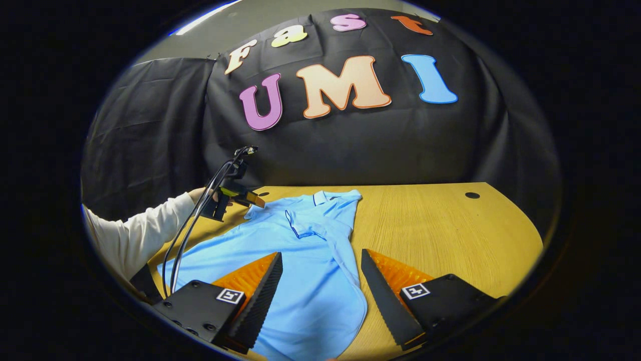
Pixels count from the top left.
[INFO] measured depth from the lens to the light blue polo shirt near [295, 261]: 25.4cm
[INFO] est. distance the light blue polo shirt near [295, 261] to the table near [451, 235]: 31.7cm
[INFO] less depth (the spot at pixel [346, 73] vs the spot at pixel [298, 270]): the spot at pixel [298, 270]
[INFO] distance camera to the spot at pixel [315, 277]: 21.4cm
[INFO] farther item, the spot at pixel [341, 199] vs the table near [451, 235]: the spot at pixel [341, 199]
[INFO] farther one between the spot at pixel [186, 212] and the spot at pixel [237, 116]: the spot at pixel [237, 116]
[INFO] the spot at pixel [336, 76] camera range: 51.1cm
